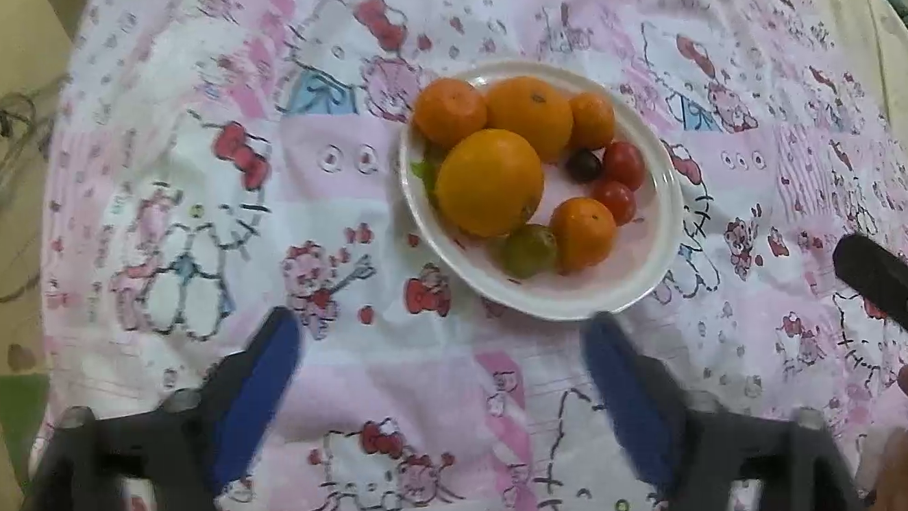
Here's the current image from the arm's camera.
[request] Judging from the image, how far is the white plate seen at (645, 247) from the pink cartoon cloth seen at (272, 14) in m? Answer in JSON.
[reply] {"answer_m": 0.33}
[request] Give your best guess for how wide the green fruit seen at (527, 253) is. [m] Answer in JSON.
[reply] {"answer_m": 0.03}
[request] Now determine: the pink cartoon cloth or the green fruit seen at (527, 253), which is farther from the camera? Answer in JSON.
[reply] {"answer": "pink cartoon cloth"}
